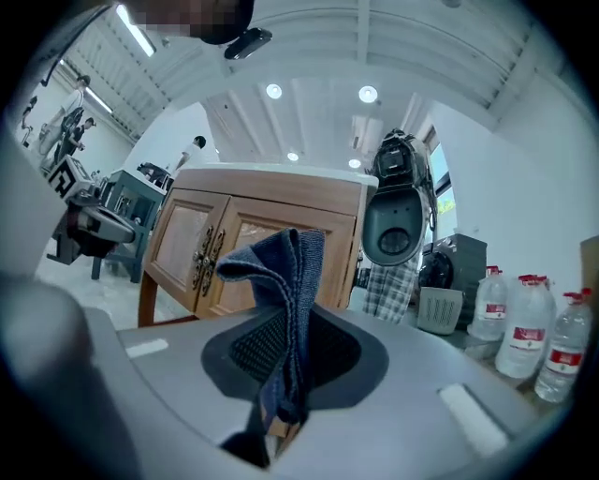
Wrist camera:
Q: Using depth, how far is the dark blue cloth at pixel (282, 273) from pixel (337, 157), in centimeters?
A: It comes to 749.4 cm.
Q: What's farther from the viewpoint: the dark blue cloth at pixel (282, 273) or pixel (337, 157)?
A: Pixel (337, 157) is the more distant one.
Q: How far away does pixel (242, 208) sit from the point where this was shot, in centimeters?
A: The camera is 28.6 cm from pixel (242, 208).
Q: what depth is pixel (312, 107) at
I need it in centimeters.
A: Roughly 419.6 cm.
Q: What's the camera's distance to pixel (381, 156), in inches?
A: 32.3 in.
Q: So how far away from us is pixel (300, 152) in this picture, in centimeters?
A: Depth: 669.1 cm.
